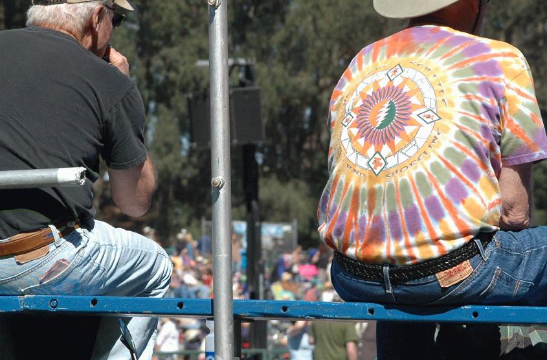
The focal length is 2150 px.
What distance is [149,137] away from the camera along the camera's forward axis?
76.2m

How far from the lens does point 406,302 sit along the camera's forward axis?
5432 millimetres

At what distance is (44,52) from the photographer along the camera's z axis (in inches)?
227

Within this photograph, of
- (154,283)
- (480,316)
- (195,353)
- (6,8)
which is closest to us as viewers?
(480,316)

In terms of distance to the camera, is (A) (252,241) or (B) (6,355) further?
(A) (252,241)

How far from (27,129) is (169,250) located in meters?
57.0

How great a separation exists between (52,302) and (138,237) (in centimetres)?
85

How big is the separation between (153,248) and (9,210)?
62 cm

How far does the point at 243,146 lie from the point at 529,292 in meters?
20.1

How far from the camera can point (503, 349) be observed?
20.9 feet

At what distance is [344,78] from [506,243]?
791mm

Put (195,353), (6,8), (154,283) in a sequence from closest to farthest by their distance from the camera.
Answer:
(154,283) < (195,353) < (6,8)

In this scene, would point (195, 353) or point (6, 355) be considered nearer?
point (6, 355)

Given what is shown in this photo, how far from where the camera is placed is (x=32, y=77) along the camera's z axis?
18.7 feet

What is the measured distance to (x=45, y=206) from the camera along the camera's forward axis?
5596mm

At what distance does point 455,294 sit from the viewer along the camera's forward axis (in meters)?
5.38

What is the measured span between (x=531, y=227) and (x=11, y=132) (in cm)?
139

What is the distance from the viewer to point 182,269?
44.7 metres

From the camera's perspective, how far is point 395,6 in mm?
6011

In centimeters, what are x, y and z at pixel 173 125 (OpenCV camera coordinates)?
(-351, -189, 7531)

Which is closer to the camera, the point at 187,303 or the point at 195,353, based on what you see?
the point at 187,303

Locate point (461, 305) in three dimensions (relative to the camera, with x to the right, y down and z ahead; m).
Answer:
(0.47, 0.32, 5.44)

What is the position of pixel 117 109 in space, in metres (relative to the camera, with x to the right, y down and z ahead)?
(-0.42, -0.19, 5.82)
